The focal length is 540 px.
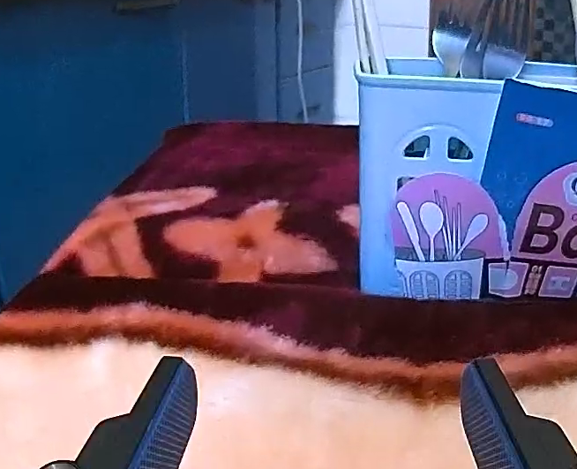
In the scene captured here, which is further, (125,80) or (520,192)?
(125,80)

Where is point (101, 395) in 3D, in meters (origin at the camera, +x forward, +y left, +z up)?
(0.201, 0.075, -0.063)

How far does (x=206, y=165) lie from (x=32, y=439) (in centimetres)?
30.1

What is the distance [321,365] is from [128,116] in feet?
2.38

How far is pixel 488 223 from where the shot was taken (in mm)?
232

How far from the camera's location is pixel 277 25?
123.4 centimetres

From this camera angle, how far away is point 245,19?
1.10 metres

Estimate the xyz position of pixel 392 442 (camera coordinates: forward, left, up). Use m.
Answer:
(0.174, -0.034, -0.071)

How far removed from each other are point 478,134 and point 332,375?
0.12 meters

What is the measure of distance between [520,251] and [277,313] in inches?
4.58

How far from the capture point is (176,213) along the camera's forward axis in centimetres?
35.6

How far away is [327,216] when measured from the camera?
34.9 cm

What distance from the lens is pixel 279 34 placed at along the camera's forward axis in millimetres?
1251

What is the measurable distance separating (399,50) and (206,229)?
1358 mm

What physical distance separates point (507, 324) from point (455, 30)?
0.15 metres

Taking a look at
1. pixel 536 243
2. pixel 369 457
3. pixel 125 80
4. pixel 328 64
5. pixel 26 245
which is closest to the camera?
pixel 369 457

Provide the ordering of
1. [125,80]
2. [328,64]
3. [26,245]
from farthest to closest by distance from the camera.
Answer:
[328,64] > [125,80] > [26,245]

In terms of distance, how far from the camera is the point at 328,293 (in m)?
0.27

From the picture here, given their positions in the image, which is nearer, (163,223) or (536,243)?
(536,243)

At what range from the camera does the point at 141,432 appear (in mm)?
90

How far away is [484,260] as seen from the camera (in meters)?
0.24

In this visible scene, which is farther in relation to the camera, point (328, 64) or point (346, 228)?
point (328, 64)

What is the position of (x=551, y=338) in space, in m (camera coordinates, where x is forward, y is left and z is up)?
(0.219, -0.116, -0.047)
